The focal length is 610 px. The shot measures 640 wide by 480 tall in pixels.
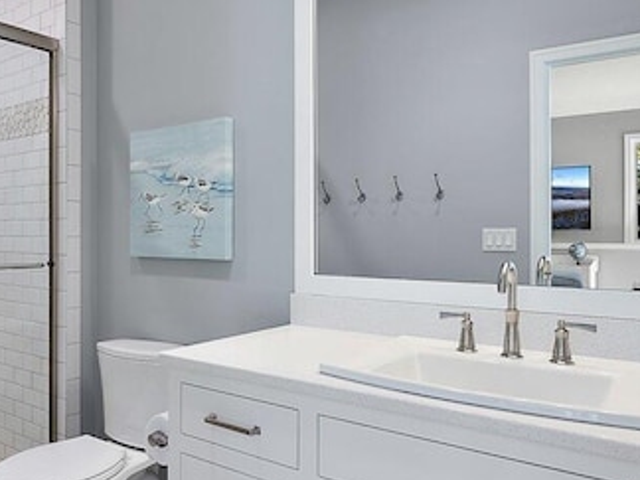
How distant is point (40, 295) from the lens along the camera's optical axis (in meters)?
2.36

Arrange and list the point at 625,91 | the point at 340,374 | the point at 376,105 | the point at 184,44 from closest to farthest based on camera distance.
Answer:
the point at 340,374 < the point at 625,91 < the point at 376,105 < the point at 184,44

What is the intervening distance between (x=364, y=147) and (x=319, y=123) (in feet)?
0.56

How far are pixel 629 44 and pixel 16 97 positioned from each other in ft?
6.75

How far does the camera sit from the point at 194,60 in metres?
2.21

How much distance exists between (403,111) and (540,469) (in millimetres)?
1055

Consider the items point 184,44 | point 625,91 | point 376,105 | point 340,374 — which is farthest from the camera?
point 184,44

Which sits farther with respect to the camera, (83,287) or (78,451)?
(83,287)

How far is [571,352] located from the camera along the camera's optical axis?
5.13ft

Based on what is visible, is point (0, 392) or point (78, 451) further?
point (0, 392)

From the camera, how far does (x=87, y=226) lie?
2478mm

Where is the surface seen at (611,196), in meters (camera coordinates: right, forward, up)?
(0.65, 1.54, 0.10)

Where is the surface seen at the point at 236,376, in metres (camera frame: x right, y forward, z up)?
(-0.19, 1.35, -0.30)

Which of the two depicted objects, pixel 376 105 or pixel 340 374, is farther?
pixel 376 105

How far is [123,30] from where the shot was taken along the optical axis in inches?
95.6

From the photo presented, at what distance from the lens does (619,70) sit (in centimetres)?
154

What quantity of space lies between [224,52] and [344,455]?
146cm

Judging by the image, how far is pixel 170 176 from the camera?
2.24m

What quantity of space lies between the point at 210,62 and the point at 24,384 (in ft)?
4.88

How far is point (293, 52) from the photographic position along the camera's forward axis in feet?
6.47

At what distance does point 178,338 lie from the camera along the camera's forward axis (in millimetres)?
2277

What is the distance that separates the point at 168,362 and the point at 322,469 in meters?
0.44

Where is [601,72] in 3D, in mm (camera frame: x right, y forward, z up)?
(635, 1556, 391)
